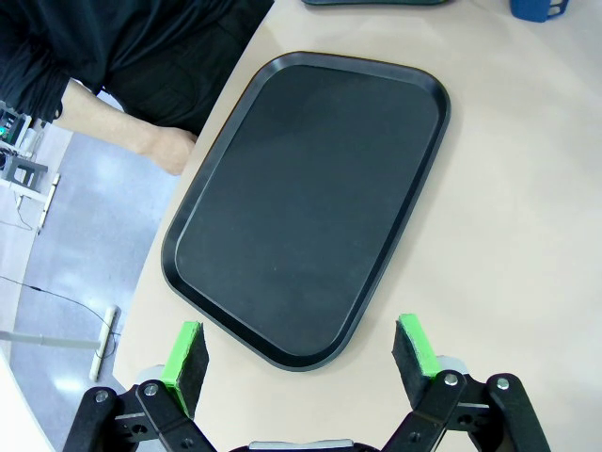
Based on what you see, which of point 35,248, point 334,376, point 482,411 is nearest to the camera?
point 482,411

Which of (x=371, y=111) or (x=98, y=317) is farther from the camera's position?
(x=98, y=317)

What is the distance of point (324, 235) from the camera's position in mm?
339

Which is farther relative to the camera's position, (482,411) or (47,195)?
(47,195)

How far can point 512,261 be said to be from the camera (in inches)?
10.30

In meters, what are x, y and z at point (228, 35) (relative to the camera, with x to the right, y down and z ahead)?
(-0.125, -0.345, 0.517)

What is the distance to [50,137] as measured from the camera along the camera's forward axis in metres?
2.789

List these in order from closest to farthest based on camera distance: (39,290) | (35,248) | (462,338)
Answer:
(462,338)
(39,290)
(35,248)

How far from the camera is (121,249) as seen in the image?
1.791 m

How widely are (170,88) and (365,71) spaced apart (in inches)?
12.99

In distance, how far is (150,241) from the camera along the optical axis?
1699mm

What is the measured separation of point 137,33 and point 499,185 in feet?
1.728

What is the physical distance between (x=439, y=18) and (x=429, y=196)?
10.13 inches

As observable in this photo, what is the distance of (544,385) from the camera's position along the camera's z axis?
219 mm

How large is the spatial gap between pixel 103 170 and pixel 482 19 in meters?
2.396

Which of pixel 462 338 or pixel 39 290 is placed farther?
pixel 39 290

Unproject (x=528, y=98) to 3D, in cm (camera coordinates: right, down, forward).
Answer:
(24.6, -14.5, 28.7)

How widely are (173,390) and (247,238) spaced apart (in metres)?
0.285

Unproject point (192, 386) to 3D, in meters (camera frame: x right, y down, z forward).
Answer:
(-0.037, 0.053, 0.106)

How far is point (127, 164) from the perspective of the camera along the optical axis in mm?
1976

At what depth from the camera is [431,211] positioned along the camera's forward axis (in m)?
0.305

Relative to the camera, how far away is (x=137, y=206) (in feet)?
5.950

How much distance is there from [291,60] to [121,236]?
1.756 metres
